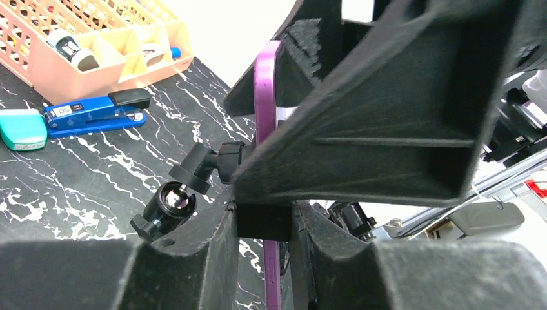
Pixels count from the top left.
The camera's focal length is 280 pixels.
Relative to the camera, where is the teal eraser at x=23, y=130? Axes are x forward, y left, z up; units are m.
(0.340, 0.303, 0.033)
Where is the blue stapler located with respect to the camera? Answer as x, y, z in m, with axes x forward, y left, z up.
(0.419, 0.238, 0.068)
